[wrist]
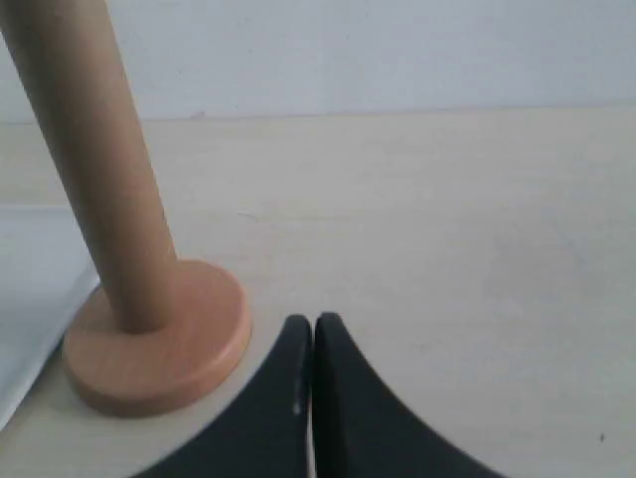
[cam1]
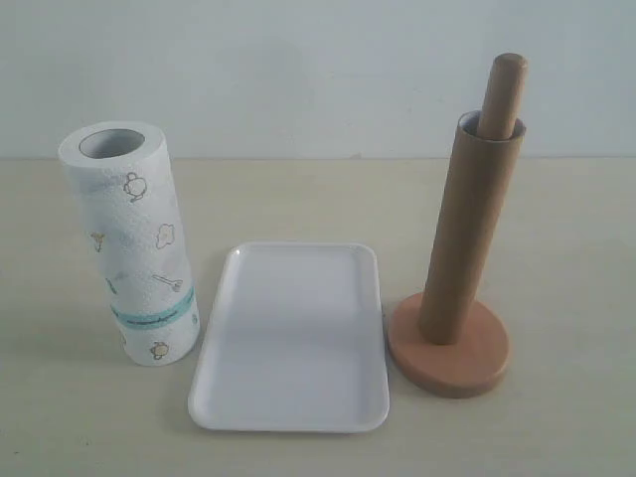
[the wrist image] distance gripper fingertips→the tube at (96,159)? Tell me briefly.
The tube at (96,159) is 19 centimeters away.

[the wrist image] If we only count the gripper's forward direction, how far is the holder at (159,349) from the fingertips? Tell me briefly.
Around 17 centimeters forward.

